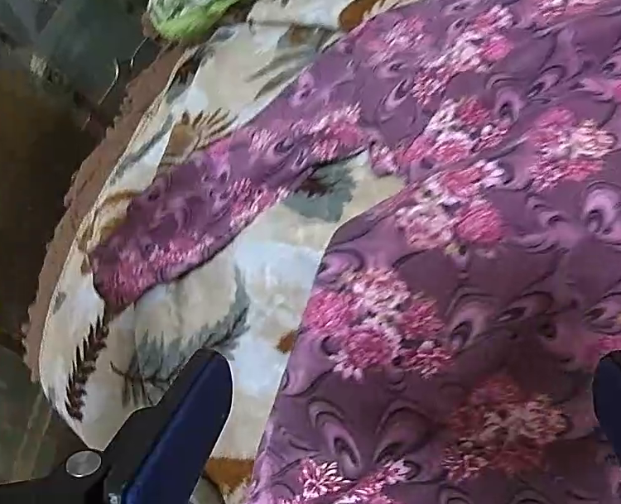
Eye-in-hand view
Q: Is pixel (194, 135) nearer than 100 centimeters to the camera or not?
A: Yep
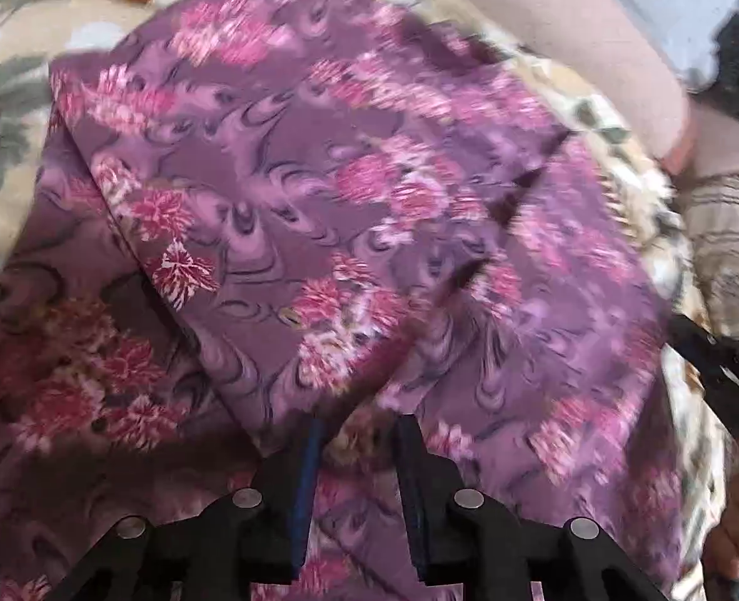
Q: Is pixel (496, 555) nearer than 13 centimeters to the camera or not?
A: Yep
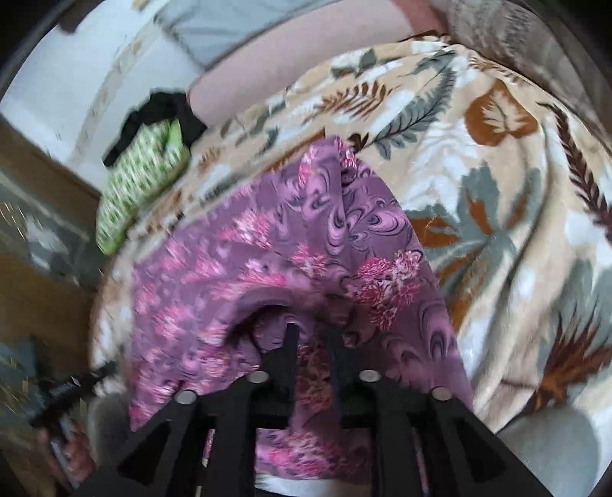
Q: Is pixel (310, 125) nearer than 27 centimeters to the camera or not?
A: Nope
